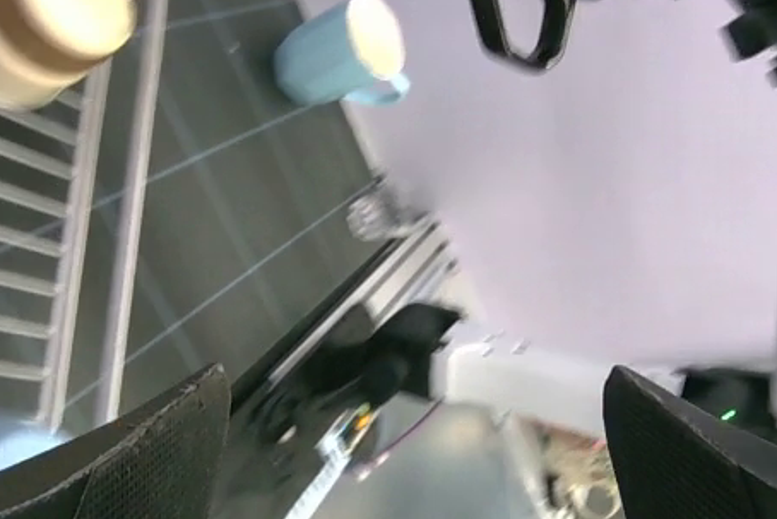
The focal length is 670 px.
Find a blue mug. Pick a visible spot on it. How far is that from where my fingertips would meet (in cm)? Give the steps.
Where the fingertips would meet: pixel (414, 379), depth ≈ 14.9 cm
Blue mug: pixel (346, 53), depth ≈ 62.2 cm
Ahead = object depth - fingertip depth = 62.2 - 14.9 = 47.3 cm
Right of the fingertips ≈ -7.4 cm
Down from the fingertips ≈ -24.3 cm
Total distance = √(ahead² + right² + down²) = √(47.3² + (-7.4)² + (-24.3)²) = 53.7 cm
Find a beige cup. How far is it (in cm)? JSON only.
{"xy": [38, 17], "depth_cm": 34.4}
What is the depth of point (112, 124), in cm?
51.4
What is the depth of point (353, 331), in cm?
71.0
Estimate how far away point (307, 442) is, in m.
0.626
